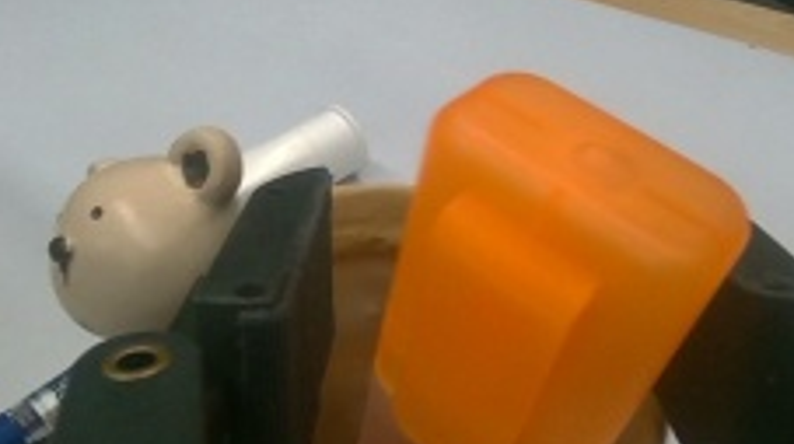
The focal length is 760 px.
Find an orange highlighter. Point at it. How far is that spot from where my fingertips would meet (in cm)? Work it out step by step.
Where the fingertips would meet: pixel (456, 226), depth ≈ 11.2 cm
Orange highlighter: pixel (578, 232), depth ≈ 6.3 cm
Ahead = object depth - fingertip depth = 6.3 - 11.2 = -4.9 cm
Right of the fingertips ≈ 0.6 cm
Down from the fingertips ≈ -0.2 cm
Distance = √(ahead² + right² + down²) = √((-4.9)² + 0.6² + (-0.2)²) = 4.9 cm
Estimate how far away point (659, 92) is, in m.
0.320
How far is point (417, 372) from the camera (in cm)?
7.5
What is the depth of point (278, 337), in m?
0.067
